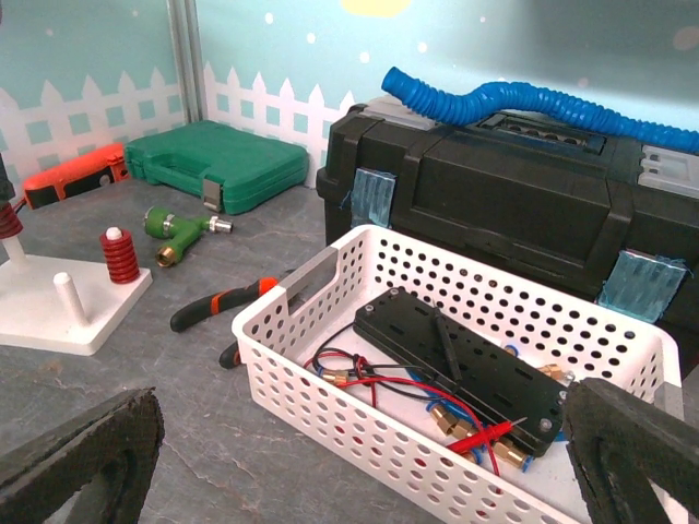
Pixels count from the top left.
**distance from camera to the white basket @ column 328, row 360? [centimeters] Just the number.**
39.3

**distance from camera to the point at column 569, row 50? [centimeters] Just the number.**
48.2

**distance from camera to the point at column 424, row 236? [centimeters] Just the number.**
42.9

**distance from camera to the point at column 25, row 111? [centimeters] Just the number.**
58.1

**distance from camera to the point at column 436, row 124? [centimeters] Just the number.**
42.7

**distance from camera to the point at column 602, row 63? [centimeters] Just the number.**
47.3

